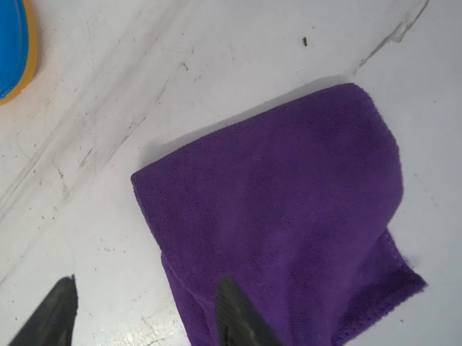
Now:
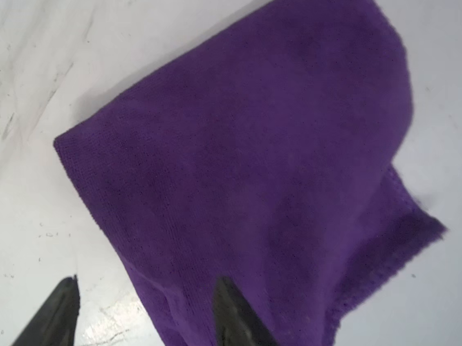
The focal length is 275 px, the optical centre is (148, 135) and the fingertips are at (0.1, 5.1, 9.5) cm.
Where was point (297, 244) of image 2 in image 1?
[314, 280]
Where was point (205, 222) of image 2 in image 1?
[242, 253]
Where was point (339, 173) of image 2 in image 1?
[348, 231]
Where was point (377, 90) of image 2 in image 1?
[377, 173]
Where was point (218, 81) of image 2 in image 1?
[260, 149]
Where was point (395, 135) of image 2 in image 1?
[389, 208]
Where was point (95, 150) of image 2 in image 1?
[164, 188]
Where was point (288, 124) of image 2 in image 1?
[310, 188]
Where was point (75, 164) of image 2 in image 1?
[148, 197]
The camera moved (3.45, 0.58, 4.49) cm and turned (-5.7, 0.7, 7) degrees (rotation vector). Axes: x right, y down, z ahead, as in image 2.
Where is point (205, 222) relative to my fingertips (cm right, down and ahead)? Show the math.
Same point in image 1: (242, 253)
Lens distortion: small
Corrected for the turn = (242, 253) rotated by (5.7, -0.7, -7) degrees = (247, 210)
Parallax in x = 247 - 205 = 42 px
Pixels from centre = 247 - 148 = 99 px
Depth = (focal length * move right - pixels from centre * move ahead) / parallax = (275 * 3.45 - 99 * 4.49) / 42 = (948.75 - 444.51) / 42 = 504.24 / 42 = 12.0 cm
Right of the camera: about 2.5 cm
Down from the camera: about 3.5 cm
From the fingertips = (right, down, depth) - fingertips = (2.5, 3.5, 12.0) - (0.1, 5.1, 9.5) = (2.4, -1.6, 2.5) cm
Between the fingers? no
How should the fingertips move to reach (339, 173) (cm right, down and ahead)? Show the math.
Same point in image 1: (348, 231)
Lens distortion: small
Corrected for the turn = (348, 231) rotated by (5.7, -0.7, -7) degrees = (346, 177)
Parallax in x = 346 - 339 = 7 px, too small to triangulate
Depth by eye: about 11.3 cm
Right of the camera = (x - centre x) * depth / focal length = (339 - 148) * 11.3 / 275 = 7.8 cm
Down from the camera = (y - centre y) * depth / focal length = (173 - 135) * 11.3 / 275 = 1.6 cm
From the fingertips = (right, down, depth) - fingertips = (7.8, 1.6, 11.3) - (0.1, 5.1, 9.5) = (7.7, -3.5, 1.8) cm
Between the fingers? no
